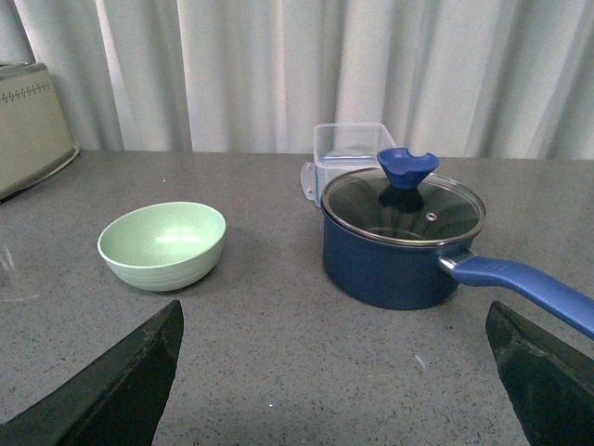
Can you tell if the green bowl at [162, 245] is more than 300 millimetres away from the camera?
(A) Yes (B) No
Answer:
(A)
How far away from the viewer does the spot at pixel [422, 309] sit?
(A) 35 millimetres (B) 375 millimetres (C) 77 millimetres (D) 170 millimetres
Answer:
(B)
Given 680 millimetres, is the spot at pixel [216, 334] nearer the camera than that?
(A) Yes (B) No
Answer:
(A)
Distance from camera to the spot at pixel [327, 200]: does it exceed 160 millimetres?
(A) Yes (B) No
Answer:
(A)
